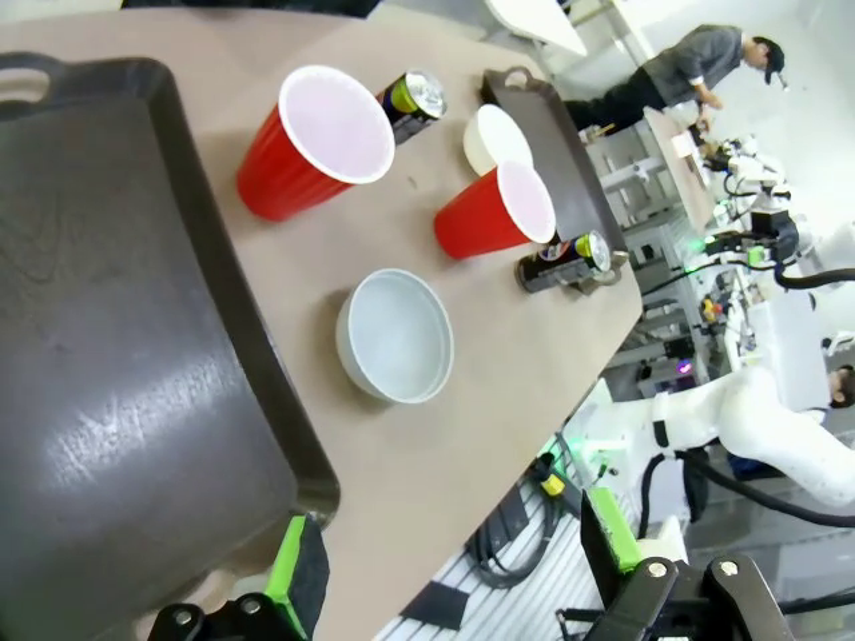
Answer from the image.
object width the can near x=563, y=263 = 59 millimetres.
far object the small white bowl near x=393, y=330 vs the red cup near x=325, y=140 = The small white bowl.
